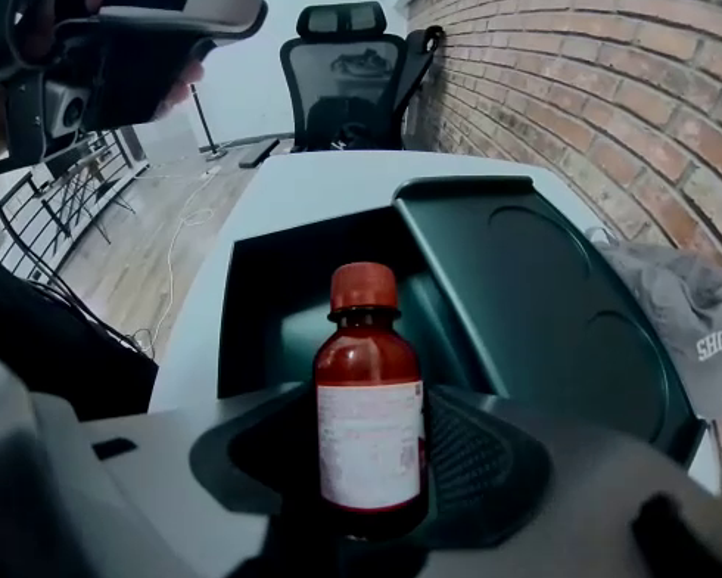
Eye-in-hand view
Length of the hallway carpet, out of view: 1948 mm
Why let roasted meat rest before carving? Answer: Resting helps the meat keep its juices when it is cut.
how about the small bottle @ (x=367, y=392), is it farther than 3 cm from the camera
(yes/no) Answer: Yes
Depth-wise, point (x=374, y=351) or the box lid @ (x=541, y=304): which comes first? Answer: Point (x=374, y=351)
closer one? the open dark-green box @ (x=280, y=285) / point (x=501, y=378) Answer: Point (x=501, y=378)
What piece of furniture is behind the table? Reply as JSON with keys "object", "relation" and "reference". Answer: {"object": "office chair", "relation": "behind", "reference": "table"}
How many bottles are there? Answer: One
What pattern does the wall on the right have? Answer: Brickwork
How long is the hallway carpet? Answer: 1948 mm
